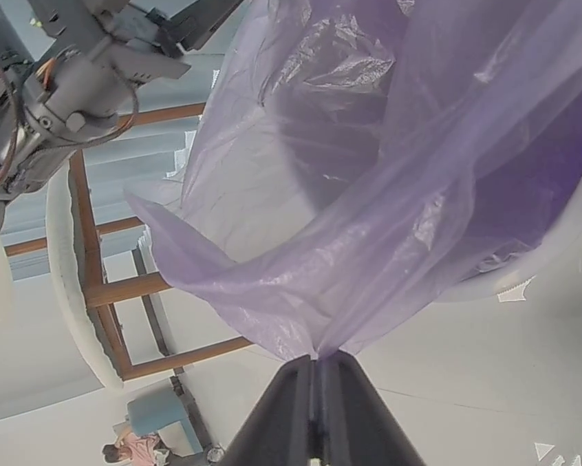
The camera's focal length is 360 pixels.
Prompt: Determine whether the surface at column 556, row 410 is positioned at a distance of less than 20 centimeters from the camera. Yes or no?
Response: No

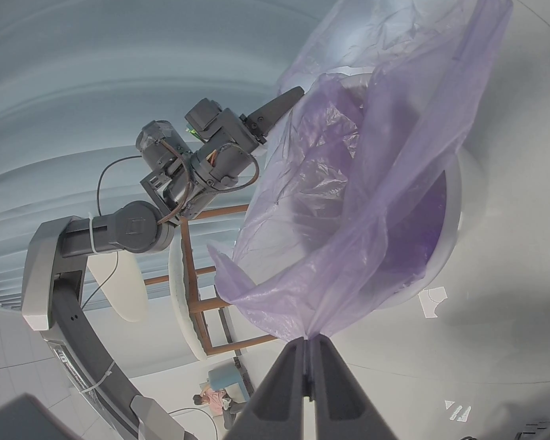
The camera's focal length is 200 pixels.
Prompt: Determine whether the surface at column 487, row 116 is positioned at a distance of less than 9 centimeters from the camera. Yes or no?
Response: No

